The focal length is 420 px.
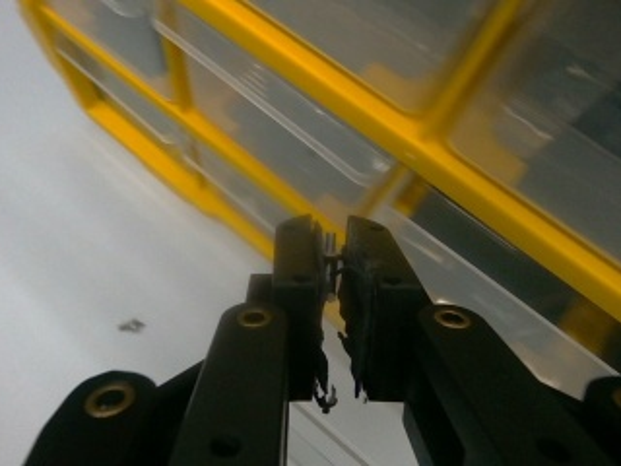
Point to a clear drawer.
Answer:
(497,311)

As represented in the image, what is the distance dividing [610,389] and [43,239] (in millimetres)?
361

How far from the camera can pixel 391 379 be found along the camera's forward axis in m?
0.082

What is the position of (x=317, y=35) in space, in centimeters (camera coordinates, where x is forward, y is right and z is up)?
(13.5, 0.2, 6.3)

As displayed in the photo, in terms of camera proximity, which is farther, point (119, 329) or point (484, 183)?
point (119, 329)

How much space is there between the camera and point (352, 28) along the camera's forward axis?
0.126 m

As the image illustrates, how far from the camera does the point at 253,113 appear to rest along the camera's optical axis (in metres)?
0.194

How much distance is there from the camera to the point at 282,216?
9.41 inches

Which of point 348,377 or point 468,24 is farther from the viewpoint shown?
point 348,377

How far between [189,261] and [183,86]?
0.152 m

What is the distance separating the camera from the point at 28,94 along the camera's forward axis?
1.187 ft

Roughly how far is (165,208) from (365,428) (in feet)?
0.748

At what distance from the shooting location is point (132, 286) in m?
0.315

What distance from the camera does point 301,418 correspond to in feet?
0.979

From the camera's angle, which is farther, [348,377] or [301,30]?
[348,377]

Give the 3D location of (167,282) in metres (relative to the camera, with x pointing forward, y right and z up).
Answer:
(0.320, -0.111, -0.038)

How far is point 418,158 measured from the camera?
13.6 centimetres

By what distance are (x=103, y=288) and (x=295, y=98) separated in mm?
239
